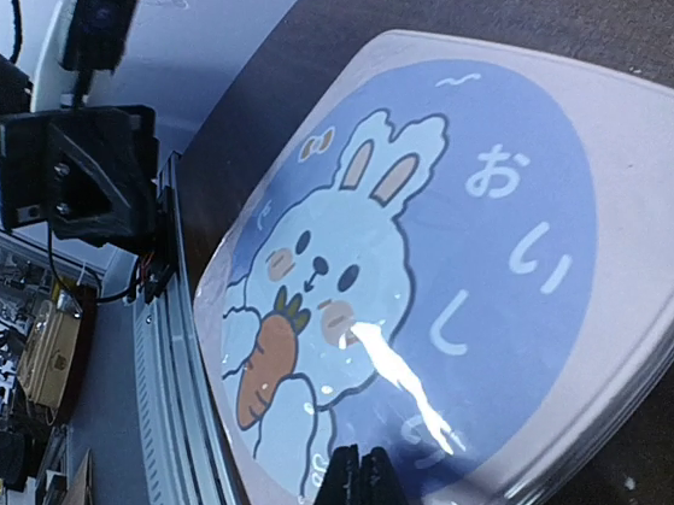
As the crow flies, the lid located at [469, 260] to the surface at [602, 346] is 0.039 m.
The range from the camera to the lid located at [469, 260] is 0.097 m.
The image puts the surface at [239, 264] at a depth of 0.187 m.
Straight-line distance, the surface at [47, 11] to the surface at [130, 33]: 0.146 m.
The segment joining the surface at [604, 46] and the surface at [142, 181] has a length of 0.226 m.
